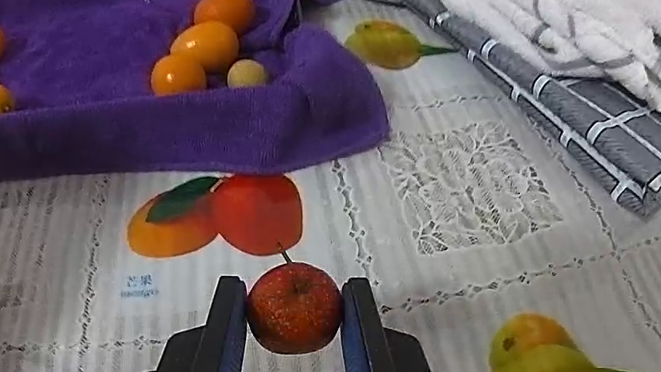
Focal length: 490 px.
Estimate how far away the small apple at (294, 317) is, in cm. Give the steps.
Physical size ≈ 2.2 cm
Opposite edges: (291, 261), (297, 354)
Apparent size = √((297 − 291)² + (354 − 261)²) = 93 px
Distance = focal length × physical size ÷ apparent size = 490 × 2.2 ÷ 93 = 11.6 cm
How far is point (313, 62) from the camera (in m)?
0.242
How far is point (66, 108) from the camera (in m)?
0.235
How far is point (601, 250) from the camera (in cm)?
20.0
